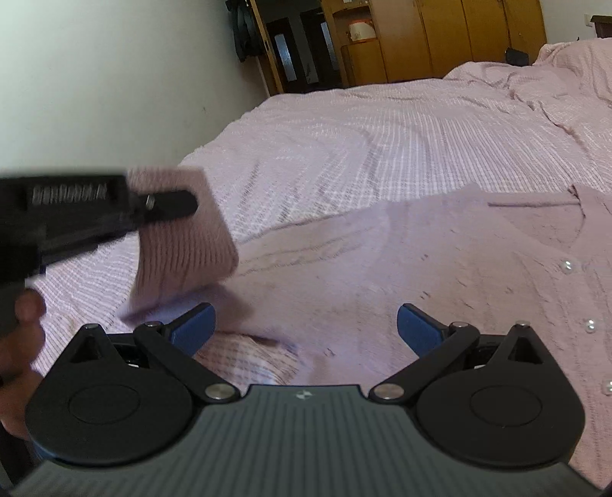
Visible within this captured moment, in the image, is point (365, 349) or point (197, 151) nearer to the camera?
point (365, 349)

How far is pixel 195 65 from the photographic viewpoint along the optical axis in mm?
2038

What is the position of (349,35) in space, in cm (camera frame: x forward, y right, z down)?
(242.8, 49.6, -220.8)

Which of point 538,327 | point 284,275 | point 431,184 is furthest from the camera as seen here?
point 431,184

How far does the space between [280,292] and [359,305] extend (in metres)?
0.08

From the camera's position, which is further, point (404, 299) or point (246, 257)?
point (246, 257)

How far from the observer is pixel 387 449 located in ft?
0.14

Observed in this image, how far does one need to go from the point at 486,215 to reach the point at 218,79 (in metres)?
2.76

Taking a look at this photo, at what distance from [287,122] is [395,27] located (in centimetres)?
214.6

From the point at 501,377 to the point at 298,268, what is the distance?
261mm

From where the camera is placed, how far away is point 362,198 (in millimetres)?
384

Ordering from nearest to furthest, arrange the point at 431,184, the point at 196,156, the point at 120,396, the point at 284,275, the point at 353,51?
the point at 120,396 → the point at 284,275 → the point at 431,184 → the point at 196,156 → the point at 353,51

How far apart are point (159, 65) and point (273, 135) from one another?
68.85 inches

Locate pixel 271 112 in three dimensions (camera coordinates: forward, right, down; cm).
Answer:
(107.0, -13.0, -53.2)

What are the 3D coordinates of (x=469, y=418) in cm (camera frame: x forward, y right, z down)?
(4.5, 3.5, 3.7)

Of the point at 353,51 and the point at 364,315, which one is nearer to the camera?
the point at 364,315

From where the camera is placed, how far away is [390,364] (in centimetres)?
19.6

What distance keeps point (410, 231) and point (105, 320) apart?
412 millimetres

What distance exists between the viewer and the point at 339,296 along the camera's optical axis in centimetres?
26.4

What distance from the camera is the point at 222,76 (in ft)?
7.82

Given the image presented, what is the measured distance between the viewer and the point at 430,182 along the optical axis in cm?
37.3

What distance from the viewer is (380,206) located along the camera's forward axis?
356mm

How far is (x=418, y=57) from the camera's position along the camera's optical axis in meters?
2.08
